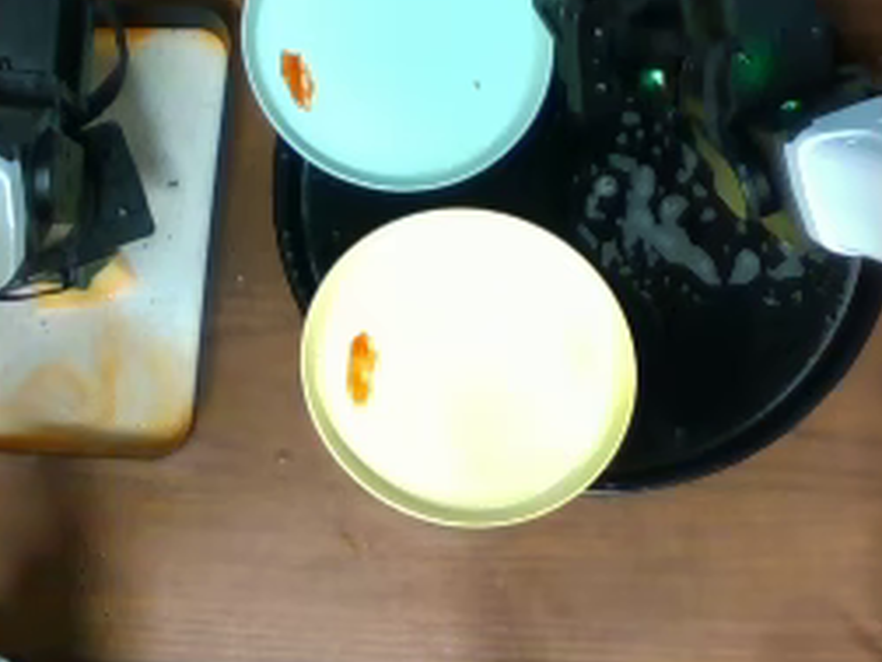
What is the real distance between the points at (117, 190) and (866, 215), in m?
0.385
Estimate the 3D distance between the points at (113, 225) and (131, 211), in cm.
1.2
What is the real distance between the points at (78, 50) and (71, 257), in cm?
13.2
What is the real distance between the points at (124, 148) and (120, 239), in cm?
4.8
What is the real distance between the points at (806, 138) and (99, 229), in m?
0.366
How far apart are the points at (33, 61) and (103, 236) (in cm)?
14.4
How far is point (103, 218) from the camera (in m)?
0.833
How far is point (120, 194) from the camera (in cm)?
83.5
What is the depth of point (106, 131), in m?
0.839
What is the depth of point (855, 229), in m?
0.661
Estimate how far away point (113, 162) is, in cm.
83.7
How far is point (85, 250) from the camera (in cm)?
83.1
